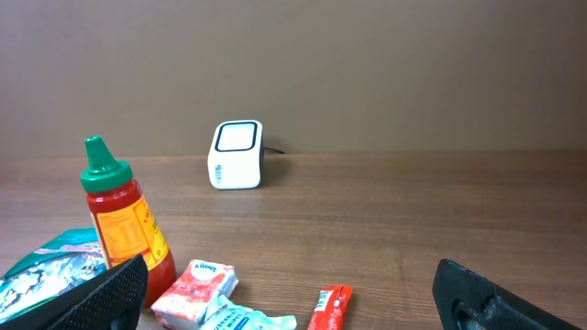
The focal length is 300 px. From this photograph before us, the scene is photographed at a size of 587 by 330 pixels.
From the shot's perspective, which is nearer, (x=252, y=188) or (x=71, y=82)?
(x=252, y=188)

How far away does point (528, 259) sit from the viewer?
32.8 centimetres

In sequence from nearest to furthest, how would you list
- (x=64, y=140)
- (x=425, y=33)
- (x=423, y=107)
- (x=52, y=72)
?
1. (x=425, y=33)
2. (x=423, y=107)
3. (x=52, y=72)
4. (x=64, y=140)

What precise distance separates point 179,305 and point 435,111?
0.524 m

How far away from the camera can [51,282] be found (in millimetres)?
318

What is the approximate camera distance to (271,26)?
0.527 meters

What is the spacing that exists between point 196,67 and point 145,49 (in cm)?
10.6

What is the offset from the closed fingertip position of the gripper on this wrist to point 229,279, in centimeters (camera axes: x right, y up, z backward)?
(-6.3, -8.4, -21.1)

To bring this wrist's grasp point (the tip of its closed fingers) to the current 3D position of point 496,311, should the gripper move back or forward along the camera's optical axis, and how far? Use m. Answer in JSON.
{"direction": "back", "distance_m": 0.028}

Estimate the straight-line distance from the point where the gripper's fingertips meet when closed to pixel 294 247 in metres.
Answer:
0.287

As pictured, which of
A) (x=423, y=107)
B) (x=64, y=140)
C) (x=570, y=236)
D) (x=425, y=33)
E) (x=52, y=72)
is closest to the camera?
(x=570, y=236)

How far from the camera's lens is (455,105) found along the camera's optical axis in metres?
0.549

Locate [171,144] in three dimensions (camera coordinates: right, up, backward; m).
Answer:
(-0.269, 0.044, -0.668)

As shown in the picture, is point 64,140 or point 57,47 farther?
point 64,140

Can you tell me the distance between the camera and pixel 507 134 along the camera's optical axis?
55.9 cm

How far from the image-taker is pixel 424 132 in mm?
580

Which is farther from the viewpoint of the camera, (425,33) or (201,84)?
(201,84)

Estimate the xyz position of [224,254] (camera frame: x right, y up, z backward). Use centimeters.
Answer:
(-8.3, -11.3, -37.2)

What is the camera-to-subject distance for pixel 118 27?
56.3 centimetres

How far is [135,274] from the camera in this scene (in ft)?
0.289

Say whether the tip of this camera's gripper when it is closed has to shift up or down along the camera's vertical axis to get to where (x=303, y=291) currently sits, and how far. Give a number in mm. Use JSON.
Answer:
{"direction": "down", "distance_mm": 100}

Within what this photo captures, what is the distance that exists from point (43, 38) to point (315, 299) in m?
0.713

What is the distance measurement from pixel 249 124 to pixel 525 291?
0.458m

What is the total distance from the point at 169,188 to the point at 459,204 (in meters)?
0.479

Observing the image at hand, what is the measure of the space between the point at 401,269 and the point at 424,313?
0.184 feet

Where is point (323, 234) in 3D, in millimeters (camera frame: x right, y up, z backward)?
(43, -93, -393)

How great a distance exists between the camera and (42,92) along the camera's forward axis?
65.0 cm
